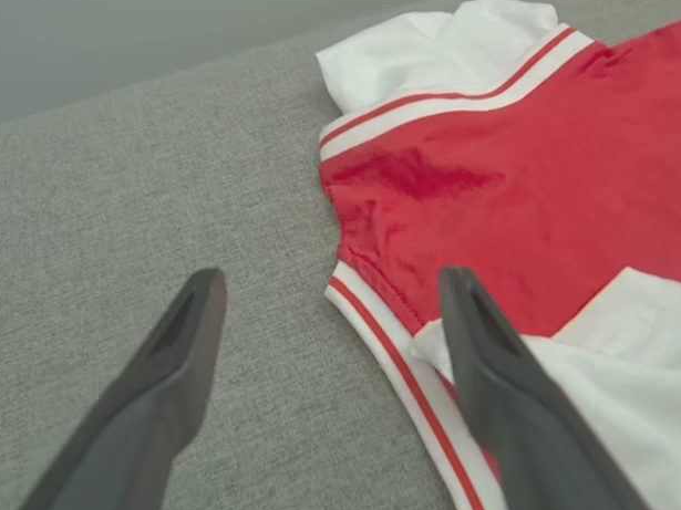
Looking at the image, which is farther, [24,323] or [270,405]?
[24,323]

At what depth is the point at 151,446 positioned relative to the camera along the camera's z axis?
7.2cm

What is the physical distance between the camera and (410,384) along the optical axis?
18.6 centimetres

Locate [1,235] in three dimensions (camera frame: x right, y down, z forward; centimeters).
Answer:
(-15.3, -0.9, 23.3)

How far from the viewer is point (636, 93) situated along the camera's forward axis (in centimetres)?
26.4

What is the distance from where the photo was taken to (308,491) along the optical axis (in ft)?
0.561

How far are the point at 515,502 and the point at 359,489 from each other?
0.359 ft

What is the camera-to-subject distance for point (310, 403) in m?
0.186

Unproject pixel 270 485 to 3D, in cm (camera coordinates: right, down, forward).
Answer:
(-2.2, 7.4, 17.2)

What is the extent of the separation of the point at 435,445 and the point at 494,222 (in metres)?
0.087

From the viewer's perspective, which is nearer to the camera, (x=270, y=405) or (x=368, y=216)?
(x=270, y=405)

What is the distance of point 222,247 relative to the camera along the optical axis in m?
0.223

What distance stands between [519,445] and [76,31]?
0.533 meters

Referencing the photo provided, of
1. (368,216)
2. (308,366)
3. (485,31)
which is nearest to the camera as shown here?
(308,366)

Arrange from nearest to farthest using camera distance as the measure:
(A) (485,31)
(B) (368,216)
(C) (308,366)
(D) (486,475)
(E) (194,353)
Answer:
(E) (194,353) < (D) (486,475) < (C) (308,366) < (B) (368,216) < (A) (485,31)

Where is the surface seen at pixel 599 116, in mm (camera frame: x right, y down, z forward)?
(121, -65, 255)

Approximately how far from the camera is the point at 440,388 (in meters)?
0.185

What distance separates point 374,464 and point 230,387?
56 mm

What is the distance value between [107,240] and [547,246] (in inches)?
7.14

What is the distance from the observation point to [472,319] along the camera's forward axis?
0.091m

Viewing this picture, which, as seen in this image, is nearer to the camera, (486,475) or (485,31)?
(486,475)

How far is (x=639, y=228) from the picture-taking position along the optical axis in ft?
0.730

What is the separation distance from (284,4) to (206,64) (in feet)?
0.789
